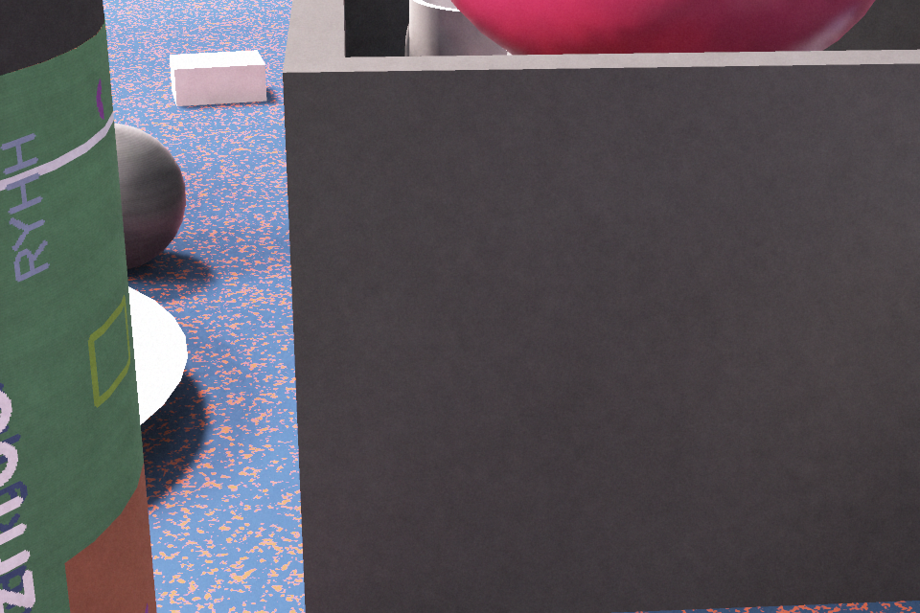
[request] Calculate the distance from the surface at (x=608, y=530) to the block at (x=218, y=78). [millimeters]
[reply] 444 mm
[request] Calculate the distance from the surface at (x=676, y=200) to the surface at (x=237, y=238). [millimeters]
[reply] 280 mm
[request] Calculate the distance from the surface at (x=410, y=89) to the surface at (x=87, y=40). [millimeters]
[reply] 119 mm
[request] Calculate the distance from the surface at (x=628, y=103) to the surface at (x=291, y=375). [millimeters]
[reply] 183 mm
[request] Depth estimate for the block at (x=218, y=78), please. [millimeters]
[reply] 709 mm
